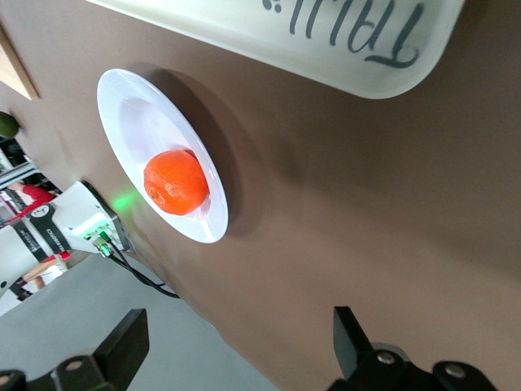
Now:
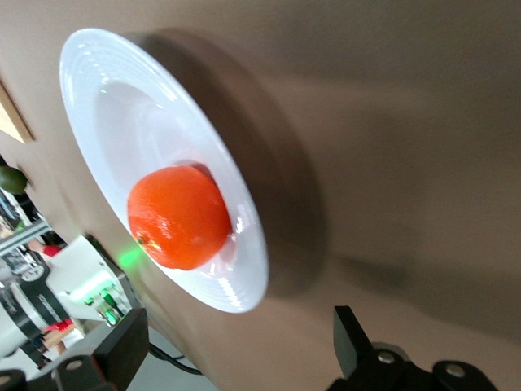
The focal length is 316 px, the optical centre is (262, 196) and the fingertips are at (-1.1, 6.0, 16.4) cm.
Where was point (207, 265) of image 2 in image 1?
[193, 213]
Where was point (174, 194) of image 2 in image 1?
[175, 168]
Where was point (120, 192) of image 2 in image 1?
[132, 162]
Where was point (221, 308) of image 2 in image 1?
[199, 240]
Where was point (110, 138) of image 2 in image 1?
[127, 126]
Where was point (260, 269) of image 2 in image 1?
[224, 217]
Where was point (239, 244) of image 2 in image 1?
[213, 201]
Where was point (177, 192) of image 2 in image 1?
[177, 168]
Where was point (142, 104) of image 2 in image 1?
[153, 111]
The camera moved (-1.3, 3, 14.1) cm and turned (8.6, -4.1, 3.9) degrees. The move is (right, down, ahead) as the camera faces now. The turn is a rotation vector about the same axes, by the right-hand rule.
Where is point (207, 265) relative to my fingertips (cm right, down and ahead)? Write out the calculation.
In image 1: (193, 213)
Lens distortion: small, but the point shifts too little to triangulate reliably
Depth ≈ 25.9 cm
Right of the camera = (x - centre x) * depth / focal length = (207 - 262) * 25.9 / 316 = -4.5 cm
Down from the camera = (y - centre y) * depth / focal length = (265 - 196) * 25.9 / 316 = 5.7 cm
Offset = (right, down, depth) - fingertips = (-4.5, 5.7, 25.9) - (-1.1, 6.0, 16.4) = (-3.4, -0.3, 9.5) cm
Between the fingers? no
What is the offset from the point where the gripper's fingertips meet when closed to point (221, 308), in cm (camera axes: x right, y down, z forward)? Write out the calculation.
In image 1: (199, 240)
Lens distortion: small, but the point shifts too little to triangulate reliably
Depth ≈ 25.4 cm
Right of the camera = (x - centre x) * depth / focal length = (221 - 262) * 25.4 / 316 = -3.3 cm
Down from the camera = (y - centre y) * depth / focal length = (308 - 196) * 25.4 / 316 = 9.0 cm
Offset = (right, down, depth) - fingertips = (-3.3, 9.0, 25.4) - (-1.1, 6.0, 16.4) = (-2.2, 3.0, 9.0) cm
Between the fingers? no
